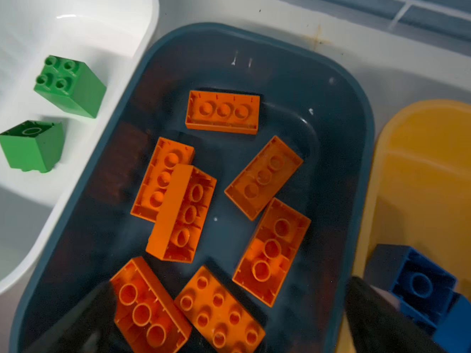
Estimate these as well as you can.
### If the camera stays put, does the yellow container at (463, 198) need to go right or left to end up horizontally centred?
Left

### Is advancing the gripper 9.1 in enough to take its fingertips past the yellow container at (463, 198)? (yes/no)
Yes

